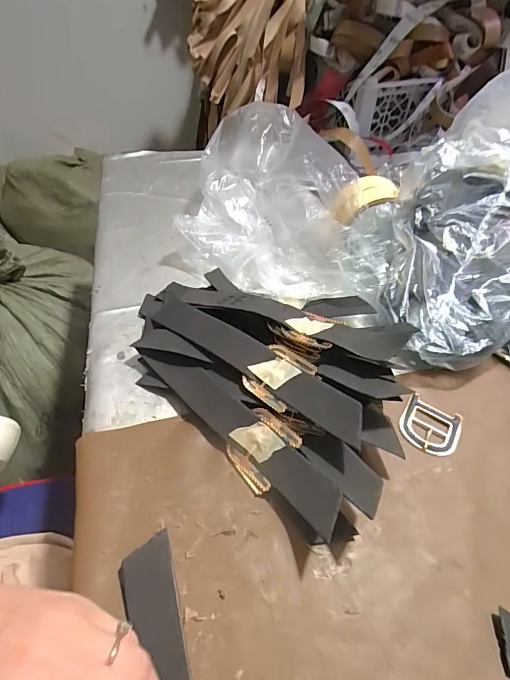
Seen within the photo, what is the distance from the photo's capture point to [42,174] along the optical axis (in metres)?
1.112

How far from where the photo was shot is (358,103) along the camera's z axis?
63.4cm

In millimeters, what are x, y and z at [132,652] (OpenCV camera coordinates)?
(-60, 152, 200)

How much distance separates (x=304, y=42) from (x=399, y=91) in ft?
0.655

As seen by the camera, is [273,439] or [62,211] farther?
[62,211]

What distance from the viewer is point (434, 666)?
249mm

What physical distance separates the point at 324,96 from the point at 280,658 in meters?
0.747

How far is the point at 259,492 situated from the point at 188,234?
0.294 metres

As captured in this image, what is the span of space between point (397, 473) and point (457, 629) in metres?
0.101

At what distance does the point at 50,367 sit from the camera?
29.81 inches

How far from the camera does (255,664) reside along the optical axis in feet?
0.787

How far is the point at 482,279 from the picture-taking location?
377 mm

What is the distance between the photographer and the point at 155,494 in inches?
11.82

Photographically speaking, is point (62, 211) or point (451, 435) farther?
point (62, 211)

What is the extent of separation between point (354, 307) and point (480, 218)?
17.0 cm

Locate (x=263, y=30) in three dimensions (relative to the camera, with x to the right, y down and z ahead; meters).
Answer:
(0.015, -0.568, 0.701)

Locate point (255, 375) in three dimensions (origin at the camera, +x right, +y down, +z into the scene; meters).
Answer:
(0.000, 0.029, 0.325)

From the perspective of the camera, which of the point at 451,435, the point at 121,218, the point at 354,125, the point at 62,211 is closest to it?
the point at 451,435

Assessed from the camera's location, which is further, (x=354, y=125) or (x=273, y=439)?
(x=354, y=125)

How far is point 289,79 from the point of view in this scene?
74.0 cm

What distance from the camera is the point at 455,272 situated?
15.30 inches

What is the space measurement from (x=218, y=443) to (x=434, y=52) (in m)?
0.691

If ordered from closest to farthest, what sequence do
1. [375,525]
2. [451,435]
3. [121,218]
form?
[375,525]
[451,435]
[121,218]
